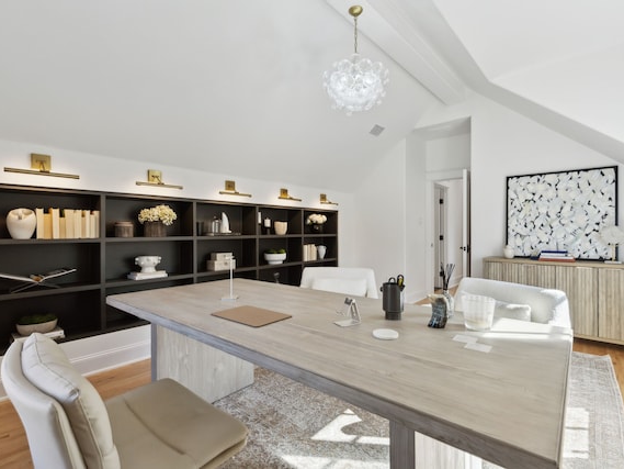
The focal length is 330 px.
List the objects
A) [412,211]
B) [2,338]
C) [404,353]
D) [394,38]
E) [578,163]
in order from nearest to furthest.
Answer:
1. [404,353]
2. [2,338]
3. [394,38]
4. [578,163]
5. [412,211]

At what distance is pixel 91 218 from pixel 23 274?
65 cm

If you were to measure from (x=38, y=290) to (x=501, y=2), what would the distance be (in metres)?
4.13

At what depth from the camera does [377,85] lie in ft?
8.03

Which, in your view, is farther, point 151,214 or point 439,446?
point 151,214

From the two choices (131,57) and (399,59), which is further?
(399,59)

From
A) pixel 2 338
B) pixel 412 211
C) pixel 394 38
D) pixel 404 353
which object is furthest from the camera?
pixel 412 211

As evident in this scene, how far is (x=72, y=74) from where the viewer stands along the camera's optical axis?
2.19 meters

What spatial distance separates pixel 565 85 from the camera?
3142 millimetres

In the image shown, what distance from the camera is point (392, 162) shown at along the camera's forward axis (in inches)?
203

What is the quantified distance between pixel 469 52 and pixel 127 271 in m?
3.86

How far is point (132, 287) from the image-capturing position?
317 cm

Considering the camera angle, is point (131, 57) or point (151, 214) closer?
point (131, 57)

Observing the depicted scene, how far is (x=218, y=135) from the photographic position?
323cm

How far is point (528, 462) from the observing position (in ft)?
1.95

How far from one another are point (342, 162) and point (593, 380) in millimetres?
3533

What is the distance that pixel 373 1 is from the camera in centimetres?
252

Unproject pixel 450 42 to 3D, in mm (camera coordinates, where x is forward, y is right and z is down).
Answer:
(3007, 1262, -1754)

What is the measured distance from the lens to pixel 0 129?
7.44ft

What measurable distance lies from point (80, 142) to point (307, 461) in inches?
110

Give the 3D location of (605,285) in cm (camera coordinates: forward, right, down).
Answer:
(319, 284, 49)

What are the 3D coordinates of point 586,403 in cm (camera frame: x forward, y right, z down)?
(219, 182, 112)

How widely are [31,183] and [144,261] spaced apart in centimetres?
104
